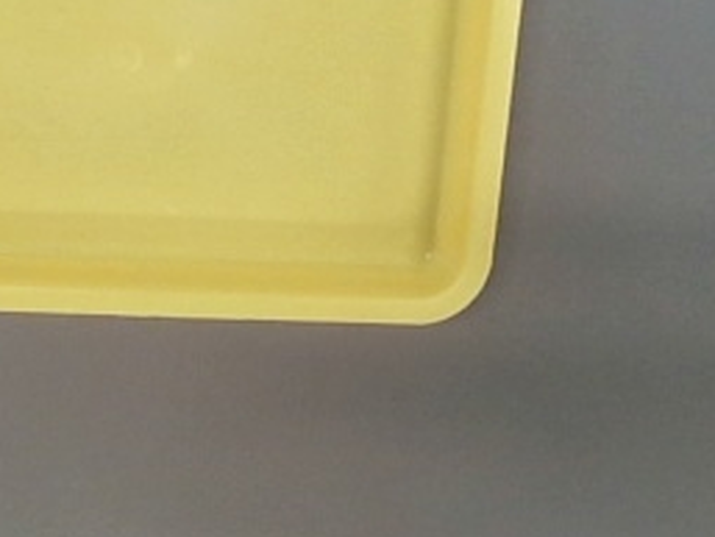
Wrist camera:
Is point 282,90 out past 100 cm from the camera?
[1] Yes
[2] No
2
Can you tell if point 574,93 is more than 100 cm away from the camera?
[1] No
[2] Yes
1
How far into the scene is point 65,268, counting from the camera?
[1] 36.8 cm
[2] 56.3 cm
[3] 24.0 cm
2
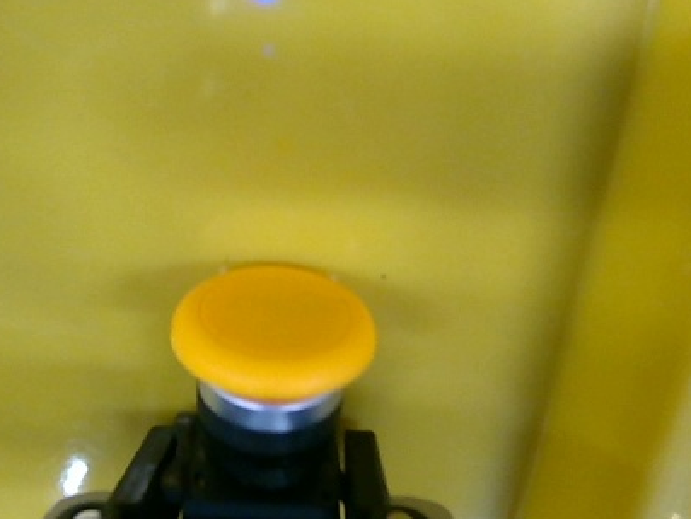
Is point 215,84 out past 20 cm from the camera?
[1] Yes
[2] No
2
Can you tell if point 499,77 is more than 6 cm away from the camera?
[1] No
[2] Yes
2
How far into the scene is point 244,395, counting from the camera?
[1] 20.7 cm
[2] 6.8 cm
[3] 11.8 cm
3
